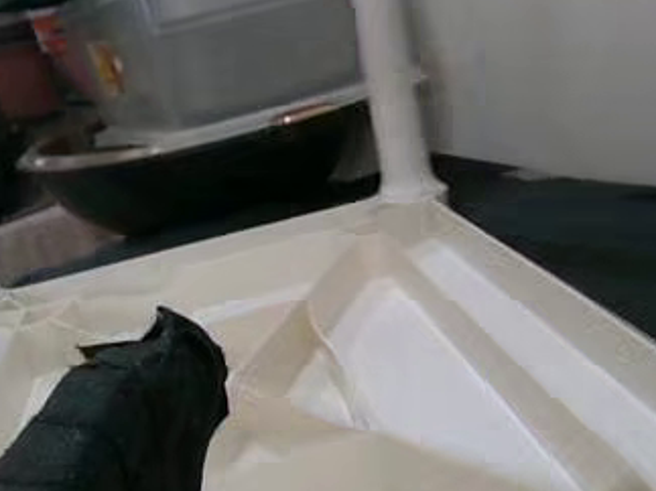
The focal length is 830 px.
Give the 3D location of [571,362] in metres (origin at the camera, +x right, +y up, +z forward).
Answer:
(0.102, -0.049, 0.336)

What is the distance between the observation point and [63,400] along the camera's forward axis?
0.264ft

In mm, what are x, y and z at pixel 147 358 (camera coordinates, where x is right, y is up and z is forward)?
(-19, -12, 89)

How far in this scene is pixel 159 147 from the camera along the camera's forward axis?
2.400 ft

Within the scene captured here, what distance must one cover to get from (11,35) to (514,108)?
2.016 ft

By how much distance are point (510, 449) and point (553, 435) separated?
1.7cm

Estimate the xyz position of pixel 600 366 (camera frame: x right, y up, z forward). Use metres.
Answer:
(0.111, -0.049, 0.325)

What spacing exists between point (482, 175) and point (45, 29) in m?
0.58

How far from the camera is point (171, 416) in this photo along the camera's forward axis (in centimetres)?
8.8

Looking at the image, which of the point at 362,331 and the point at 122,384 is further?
the point at 362,331

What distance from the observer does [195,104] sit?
73.2 centimetres

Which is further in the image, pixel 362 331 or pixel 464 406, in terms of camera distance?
pixel 362 331

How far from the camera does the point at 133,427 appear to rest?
0.258ft

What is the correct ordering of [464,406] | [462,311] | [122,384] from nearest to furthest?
[122,384] → [464,406] → [462,311]

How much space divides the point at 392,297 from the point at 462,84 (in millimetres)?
370

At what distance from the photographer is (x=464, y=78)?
0.78 meters

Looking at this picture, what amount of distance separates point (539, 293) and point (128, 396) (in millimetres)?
335

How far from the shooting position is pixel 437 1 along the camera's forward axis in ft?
2.55

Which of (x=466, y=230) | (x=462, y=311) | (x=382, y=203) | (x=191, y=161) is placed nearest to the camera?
(x=462, y=311)

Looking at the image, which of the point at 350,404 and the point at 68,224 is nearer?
the point at 350,404

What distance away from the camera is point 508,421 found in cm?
31.9

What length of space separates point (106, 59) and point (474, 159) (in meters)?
0.36

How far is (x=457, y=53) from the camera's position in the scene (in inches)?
30.50
